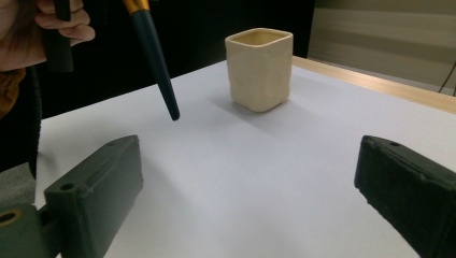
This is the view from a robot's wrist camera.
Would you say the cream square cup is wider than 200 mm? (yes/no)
No.

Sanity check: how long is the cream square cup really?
Taking its longest dimension, the cream square cup measures about 138 mm.

